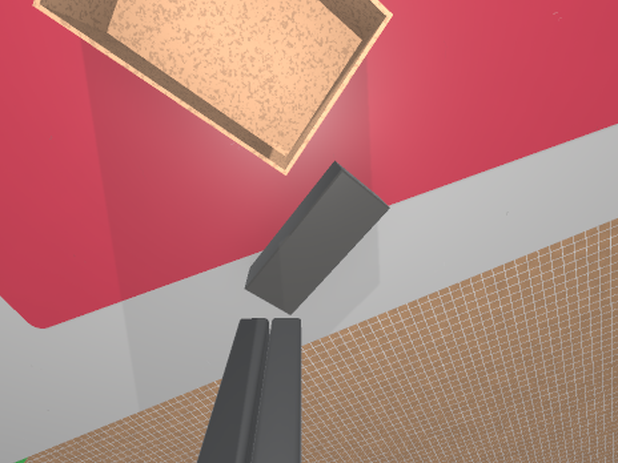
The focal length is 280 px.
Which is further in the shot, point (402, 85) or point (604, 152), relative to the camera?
point (604, 152)

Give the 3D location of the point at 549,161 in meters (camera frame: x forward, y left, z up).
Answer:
(0.223, -0.191, 0.056)

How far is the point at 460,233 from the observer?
0.24 metres

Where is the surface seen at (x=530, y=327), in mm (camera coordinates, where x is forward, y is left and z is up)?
(1469, -1170, -510)

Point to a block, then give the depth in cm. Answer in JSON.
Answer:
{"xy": [314, 240], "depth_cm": 19.9}

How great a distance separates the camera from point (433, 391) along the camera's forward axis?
1632mm

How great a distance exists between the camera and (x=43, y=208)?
21.3 cm

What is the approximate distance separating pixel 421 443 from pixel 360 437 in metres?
0.44

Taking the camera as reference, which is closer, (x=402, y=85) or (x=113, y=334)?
(x=402, y=85)

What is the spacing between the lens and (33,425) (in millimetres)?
311

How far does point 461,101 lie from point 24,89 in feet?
0.97

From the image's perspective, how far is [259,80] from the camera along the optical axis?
0.606ft

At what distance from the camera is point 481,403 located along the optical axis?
5.588ft

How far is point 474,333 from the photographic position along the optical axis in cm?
146.1

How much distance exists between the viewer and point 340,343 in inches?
56.51

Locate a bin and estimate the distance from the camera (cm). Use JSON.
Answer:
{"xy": [231, 47], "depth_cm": 17.7}

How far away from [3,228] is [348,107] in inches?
11.16

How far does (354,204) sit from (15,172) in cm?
24.7

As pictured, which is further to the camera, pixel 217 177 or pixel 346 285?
pixel 346 285
